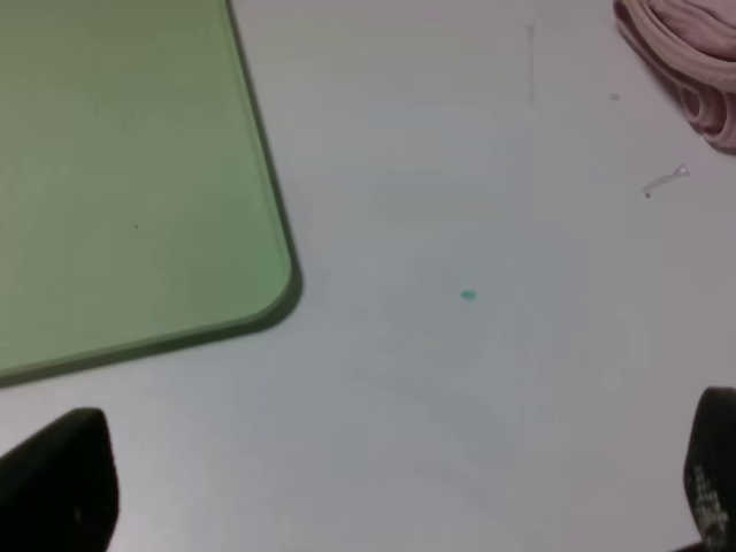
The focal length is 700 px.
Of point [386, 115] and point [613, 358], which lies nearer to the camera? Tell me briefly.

Point [613, 358], it seems.

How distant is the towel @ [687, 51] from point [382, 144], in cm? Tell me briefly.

My estimate is 21.6 cm.

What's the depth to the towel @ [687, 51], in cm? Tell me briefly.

The camera is 47.7 cm from the towel @ [687, 51].

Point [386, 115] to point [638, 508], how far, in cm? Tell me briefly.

Somewhere around 28.9 cm.

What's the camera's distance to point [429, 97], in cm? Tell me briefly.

Roughly 49.4 cm.

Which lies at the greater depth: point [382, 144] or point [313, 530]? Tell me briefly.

The farther one is point [382, 144].

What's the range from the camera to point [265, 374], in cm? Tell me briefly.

I'd say 37.5 cm.

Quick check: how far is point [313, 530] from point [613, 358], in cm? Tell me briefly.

It's about 18.6 cm.

